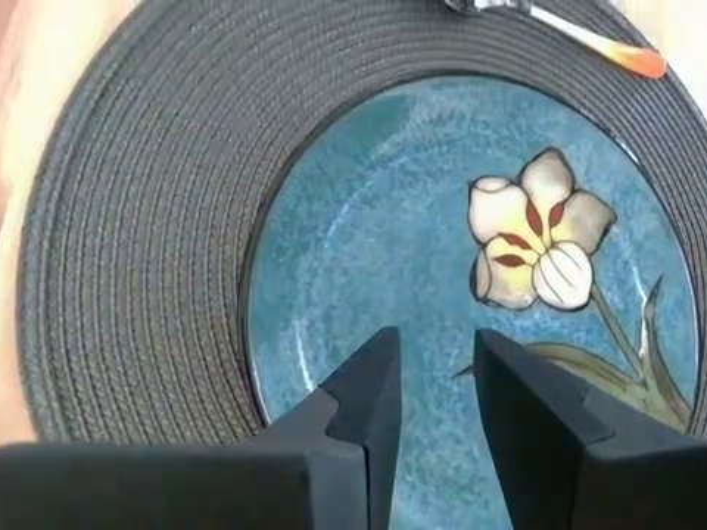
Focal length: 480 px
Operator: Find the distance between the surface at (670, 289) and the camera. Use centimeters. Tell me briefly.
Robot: The depth at the surface at (670, 289) is 21.9 centimeters.
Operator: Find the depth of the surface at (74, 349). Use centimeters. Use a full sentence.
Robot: The z-distance from the camera to the surface at (74, 349) is 17.7 centimeters.
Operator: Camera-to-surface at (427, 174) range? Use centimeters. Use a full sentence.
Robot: By my estimate, the surface at (427, 174) is 22.1 centimeters from the camera.
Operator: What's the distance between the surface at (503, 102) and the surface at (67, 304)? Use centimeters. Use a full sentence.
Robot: The surface at (67, 304) lies at a distance from the surface at (503, 102) of about 20.4 centimeters.
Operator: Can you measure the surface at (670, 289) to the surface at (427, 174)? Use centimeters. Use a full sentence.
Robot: The surface at (670, 289) and the surface at (427, 174) are 13.2 centimeters apart.
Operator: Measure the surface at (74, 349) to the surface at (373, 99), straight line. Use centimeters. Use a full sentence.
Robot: The distance of the surface at (74, 349) from the surface at (373, 99) is about 15.7 centimeters.
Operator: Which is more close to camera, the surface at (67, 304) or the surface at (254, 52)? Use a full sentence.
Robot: Comparing the surface at (67, 304) and the surface at (254, 52), the smaller distance from the camera belongs to the surface at (67, 304).
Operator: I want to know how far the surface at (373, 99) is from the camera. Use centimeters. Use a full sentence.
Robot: The z-distance from the camera to the surface at (373, 99) is 22.1 centimeters.
